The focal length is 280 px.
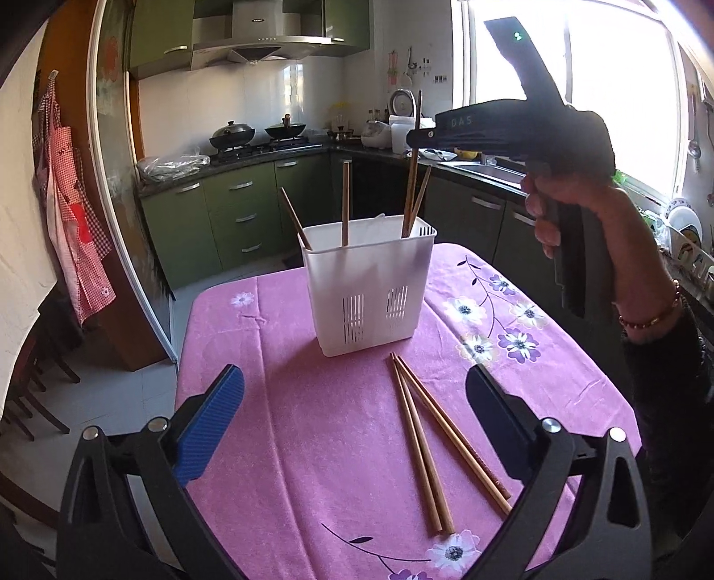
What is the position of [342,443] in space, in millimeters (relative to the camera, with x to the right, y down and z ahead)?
(-12, 156, 254)

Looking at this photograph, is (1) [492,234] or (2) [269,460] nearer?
(2) [269,460]

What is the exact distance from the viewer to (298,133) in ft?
5.642

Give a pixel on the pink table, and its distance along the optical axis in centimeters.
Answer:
[339,446], 25.1 centimeters

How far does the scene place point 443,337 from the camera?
0.373 meters

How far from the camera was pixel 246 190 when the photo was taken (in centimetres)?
153.8

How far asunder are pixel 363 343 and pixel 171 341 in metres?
1.376

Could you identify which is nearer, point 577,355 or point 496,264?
point 577,355

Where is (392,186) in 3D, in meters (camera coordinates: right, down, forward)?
(0.196, -0.543, 1.327)

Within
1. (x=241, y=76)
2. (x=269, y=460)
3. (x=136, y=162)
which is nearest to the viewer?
(x=269, y=460)

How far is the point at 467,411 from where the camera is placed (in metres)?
0.276

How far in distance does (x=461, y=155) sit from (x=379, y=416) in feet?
4.575

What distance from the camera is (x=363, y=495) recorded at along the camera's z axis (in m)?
0.206

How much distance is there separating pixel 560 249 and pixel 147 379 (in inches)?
63.32

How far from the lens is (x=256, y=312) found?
42.4 centimetres

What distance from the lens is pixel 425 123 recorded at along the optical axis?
1.217 metres

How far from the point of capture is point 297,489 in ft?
0.691

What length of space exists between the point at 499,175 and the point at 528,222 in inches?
21.07
